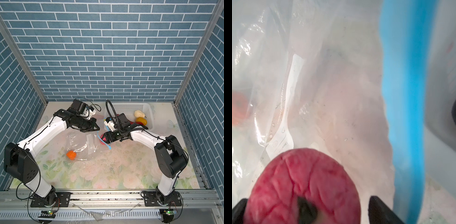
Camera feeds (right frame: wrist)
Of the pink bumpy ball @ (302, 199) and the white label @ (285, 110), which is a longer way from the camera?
the white label
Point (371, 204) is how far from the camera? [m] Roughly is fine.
0.09 meters
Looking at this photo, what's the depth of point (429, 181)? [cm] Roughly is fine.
17 centimeters
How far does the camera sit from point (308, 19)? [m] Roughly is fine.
0.25 meters
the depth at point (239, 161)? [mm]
254 millimeters
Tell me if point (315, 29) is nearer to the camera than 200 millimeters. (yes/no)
no
